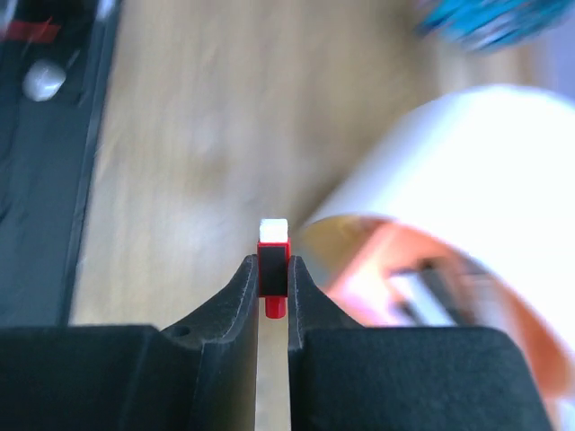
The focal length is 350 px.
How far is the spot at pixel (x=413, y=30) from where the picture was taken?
24.3 in
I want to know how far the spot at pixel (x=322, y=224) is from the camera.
11.2 in
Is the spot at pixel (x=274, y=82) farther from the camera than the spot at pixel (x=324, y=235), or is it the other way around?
The spot at pixel (x=274, y=82)
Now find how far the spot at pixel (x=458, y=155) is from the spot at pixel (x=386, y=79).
13.8 in
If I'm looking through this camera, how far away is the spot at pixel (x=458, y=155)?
10.3 in
